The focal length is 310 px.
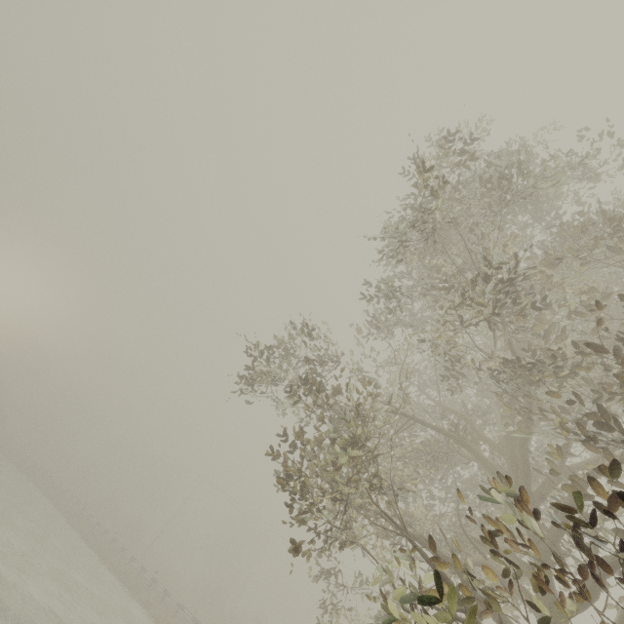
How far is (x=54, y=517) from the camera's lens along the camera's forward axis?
98.0ft

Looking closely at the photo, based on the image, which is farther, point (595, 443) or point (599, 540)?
point (595, 443)

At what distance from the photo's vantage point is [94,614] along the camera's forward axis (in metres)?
15.7

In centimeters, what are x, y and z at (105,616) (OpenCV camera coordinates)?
(-1105, 1633, 1672)

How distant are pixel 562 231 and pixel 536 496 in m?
5.40

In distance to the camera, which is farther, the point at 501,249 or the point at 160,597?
the point at 160,597

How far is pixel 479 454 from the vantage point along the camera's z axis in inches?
289

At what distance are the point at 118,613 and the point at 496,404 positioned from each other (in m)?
24.9

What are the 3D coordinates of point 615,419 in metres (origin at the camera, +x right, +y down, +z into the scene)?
(3.52, 1.25, 3.62)

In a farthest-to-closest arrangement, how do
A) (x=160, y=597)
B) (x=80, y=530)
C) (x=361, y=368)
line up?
1. (x=80, y=530)
2. (x=160, y=597)
3. (x=361, y=368)

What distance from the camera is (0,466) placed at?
33.4m

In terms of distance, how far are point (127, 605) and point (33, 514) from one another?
1138 cm

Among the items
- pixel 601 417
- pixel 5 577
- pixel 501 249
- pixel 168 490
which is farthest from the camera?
pixel 168 490

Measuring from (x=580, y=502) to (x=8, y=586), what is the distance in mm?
18972

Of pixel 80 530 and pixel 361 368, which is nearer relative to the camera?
pixel 361 368
